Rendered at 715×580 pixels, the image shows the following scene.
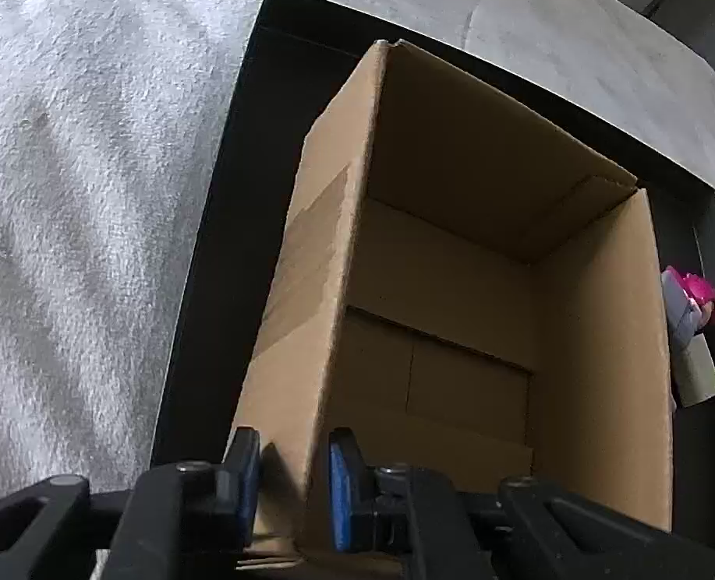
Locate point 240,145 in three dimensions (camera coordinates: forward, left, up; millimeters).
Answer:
(294, 60, 76)

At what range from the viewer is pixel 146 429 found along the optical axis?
21.9 cm

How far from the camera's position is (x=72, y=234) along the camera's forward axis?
0.787 ft

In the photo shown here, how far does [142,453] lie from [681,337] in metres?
0.310

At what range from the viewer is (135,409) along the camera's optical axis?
0.221 metres

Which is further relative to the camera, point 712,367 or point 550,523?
point 712,367

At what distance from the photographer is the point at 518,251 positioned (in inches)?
11.73

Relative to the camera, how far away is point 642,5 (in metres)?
1.532

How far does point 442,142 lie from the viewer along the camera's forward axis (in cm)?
25.0

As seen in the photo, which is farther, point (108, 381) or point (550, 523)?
point (108, 381)

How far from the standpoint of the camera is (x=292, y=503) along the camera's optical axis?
0.130 m

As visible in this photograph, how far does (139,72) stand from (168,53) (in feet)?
0.086

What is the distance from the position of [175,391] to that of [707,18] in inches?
67.50

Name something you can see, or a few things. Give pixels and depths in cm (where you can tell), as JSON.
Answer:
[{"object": "open cardboard box", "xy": [462, 280], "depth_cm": 28.0}, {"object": "black tray", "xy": [219, 217]}]

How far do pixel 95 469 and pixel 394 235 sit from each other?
169mm

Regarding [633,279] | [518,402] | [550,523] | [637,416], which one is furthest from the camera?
[518,402]

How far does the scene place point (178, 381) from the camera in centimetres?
21.9

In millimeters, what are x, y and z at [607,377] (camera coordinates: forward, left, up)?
(231, -108, -36)
